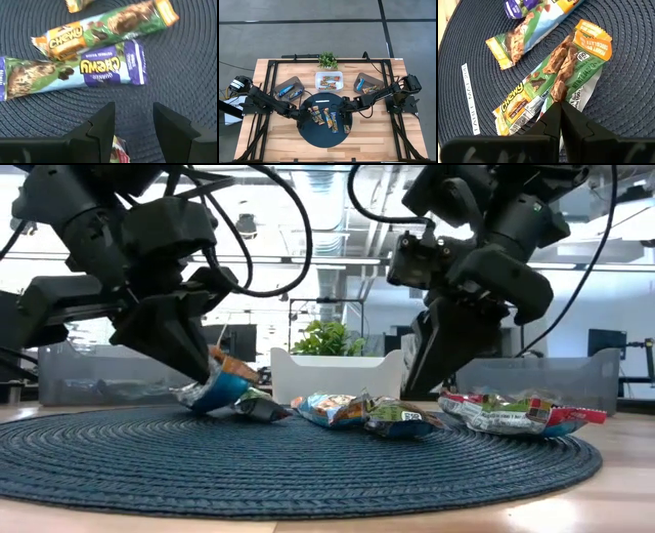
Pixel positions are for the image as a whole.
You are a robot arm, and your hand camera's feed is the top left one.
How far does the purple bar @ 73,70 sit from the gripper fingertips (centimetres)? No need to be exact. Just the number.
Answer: 6
